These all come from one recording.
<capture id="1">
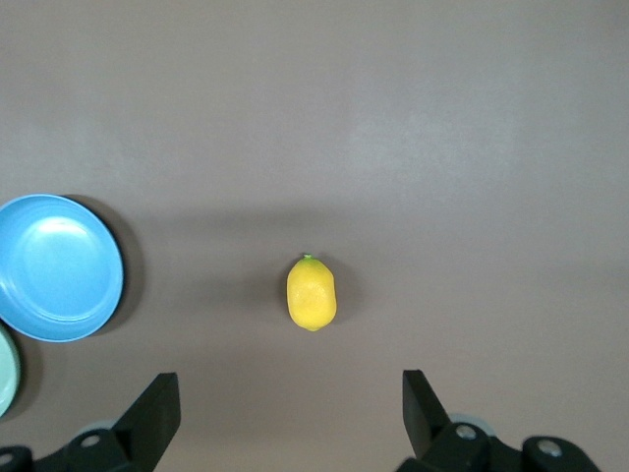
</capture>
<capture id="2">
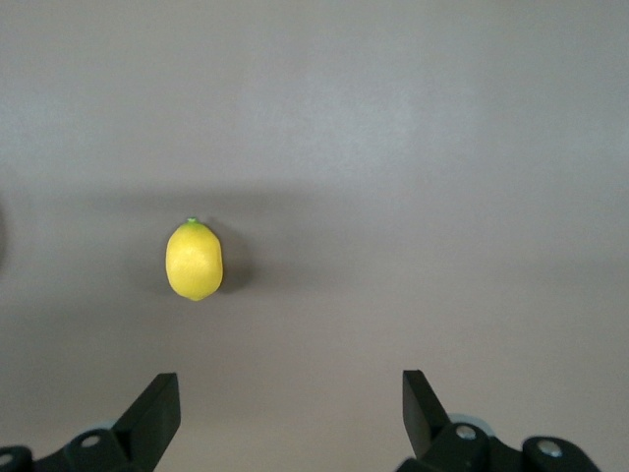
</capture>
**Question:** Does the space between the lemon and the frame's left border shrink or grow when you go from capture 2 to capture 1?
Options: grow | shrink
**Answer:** grow

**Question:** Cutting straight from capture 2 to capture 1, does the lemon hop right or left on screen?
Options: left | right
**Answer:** right

